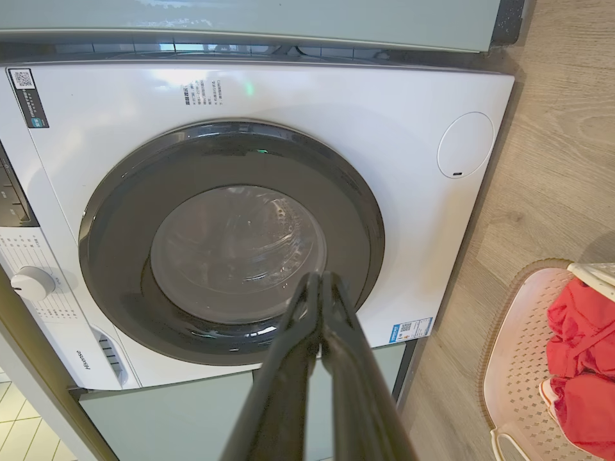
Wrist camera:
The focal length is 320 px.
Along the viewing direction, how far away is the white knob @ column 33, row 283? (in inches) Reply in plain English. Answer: The z-distance from the camera to the white knob @ column 33, row 283 is 19 in.
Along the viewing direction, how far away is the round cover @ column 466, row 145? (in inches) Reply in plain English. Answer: The z-distance from the camera to the round cover @ column 466, row 145 is 22 in.
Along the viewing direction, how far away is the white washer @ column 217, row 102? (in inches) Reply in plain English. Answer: The z-distance from the camera to the white washer @ column 217, row 102 is 17 in.
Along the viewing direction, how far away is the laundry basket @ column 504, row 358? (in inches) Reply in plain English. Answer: The z-distance from the camera to the laundry basket @ column 504, row 358 is 18 in.
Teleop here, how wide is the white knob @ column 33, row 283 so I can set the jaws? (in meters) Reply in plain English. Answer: For the white knob @ column 33, row 283, the width is 0.06 m.
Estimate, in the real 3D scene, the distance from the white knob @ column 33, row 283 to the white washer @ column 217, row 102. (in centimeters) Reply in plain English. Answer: Measured in 3D, the distance from the white knob @ column 33, row 283 to the white washer @ column 217, row 102 is 40 cm.
